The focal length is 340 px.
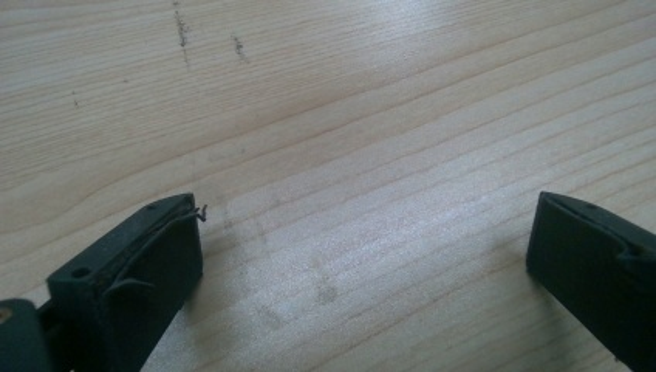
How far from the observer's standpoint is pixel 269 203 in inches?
4.27

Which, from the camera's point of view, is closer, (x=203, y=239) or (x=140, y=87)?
(x=203, y=239)

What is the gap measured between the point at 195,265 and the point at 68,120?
85mm

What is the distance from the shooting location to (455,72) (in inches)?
5.22

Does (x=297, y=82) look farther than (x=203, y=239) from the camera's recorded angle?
Yes

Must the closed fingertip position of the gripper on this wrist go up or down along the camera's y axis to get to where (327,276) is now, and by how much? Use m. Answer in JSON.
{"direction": "down", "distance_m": 0.019}

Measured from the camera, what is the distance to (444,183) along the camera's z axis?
11.2 centimetres

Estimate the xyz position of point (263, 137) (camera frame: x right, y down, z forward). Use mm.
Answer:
(-23, -17, 119)

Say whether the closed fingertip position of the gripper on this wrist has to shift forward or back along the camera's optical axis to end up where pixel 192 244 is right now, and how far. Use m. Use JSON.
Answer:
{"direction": "back", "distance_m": 0.032}

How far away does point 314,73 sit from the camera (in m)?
0.13

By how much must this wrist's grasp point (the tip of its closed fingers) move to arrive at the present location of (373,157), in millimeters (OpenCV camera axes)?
(6, -17, 2)

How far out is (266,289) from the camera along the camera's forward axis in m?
0.10

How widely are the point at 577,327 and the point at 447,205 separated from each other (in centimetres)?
4.8

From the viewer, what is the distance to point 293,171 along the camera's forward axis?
11.3 centimetres

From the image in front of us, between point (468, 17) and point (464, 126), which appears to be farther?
point (468, 17)

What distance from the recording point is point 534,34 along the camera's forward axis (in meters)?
0.14

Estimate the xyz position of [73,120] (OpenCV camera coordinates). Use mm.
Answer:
(-94, -24, 123)

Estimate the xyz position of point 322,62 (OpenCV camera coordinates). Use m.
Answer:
(-0.002, -0.049, 0.134)

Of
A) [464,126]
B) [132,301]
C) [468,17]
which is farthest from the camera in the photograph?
[468,17]

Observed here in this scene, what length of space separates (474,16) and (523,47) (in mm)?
25

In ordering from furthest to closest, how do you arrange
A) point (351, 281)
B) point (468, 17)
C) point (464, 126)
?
point (468, 17), point (464, 126), point (351, 281)

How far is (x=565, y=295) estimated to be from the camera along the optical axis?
0.08 m

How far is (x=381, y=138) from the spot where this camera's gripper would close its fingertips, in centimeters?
2.6

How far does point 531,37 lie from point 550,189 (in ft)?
0.23

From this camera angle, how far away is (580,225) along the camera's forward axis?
71 mm

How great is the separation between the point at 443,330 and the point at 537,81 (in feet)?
0.34

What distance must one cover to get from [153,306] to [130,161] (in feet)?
0.22
